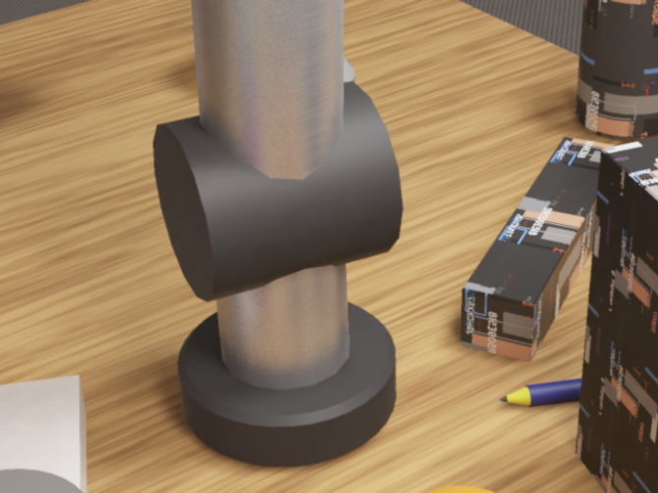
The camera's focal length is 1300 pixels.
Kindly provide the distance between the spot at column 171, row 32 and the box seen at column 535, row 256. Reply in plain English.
Taking depth into account, the spot at column 171, row 32 and the box seen at column 535, row 256 are 52.1 cm apart.
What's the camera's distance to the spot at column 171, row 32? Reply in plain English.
The spot at column 171, row 32 has a depth from the camera of 116.5 cm.
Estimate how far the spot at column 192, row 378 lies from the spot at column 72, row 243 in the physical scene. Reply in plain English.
A string stretched from the spot at column 72, row 243 to the spot at column 192, row 378 would measure 22.2 cm.
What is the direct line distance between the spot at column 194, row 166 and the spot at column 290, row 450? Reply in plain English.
The segment joining the spot at column 194, row 166 and the spot at column 290, row 450 has a length of 16.3 cm.
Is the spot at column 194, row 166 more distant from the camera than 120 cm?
no
